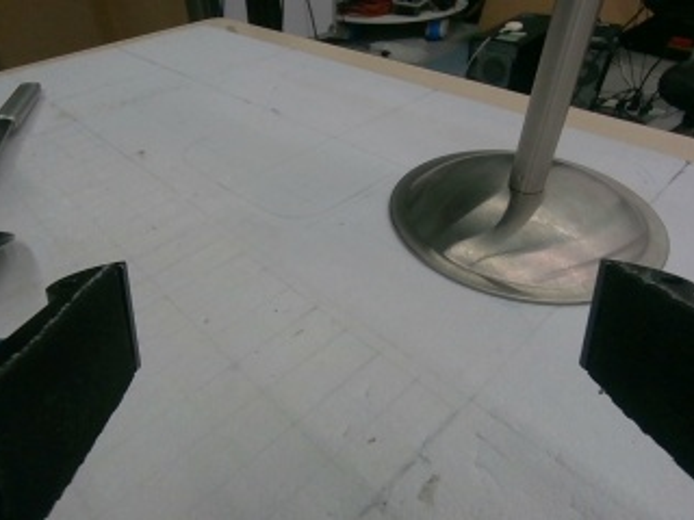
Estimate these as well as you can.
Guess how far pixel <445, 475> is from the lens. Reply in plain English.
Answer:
16.2 centimeters or so.
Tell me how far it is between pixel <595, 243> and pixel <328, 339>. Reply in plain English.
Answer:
I get 14.5 centimeters.
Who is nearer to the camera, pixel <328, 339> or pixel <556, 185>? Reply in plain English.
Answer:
Pixel <328, 339>.
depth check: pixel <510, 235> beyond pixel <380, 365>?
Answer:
Yes.
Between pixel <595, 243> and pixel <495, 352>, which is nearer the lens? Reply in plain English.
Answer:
Going with pixel <495, 352>.
